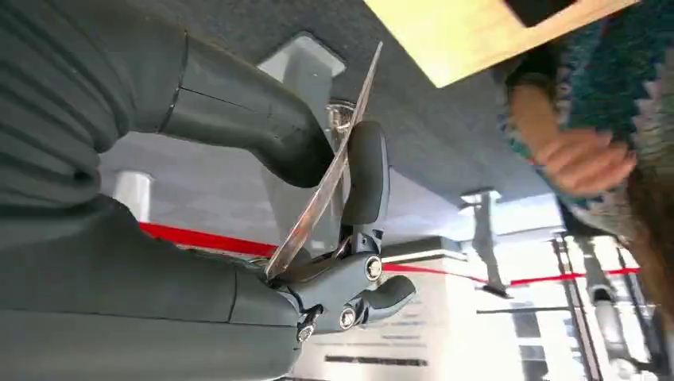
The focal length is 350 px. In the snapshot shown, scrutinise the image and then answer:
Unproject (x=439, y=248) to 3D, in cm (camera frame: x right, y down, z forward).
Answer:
(160.8, 88.1, 540.2)

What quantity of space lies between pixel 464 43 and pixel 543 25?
0.101 metres

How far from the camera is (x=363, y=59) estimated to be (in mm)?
1598

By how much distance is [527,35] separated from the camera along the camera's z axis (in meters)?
0.471

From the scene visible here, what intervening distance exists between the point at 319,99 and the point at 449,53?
1019mm

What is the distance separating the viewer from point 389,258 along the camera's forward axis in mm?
5765

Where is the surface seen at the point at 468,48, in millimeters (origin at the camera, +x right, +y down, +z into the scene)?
(188, -209, 492)

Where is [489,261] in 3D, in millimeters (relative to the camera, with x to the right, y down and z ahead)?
(1409, 639, 3184)

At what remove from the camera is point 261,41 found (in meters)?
1.448

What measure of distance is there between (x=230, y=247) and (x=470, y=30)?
103.8 centimetres

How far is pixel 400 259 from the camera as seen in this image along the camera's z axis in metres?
5.680

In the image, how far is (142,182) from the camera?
2672 millimetres

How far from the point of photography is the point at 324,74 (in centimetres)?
153.6

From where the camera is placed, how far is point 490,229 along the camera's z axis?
3.299m

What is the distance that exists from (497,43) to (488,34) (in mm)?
25

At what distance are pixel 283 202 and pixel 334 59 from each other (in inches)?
27.38
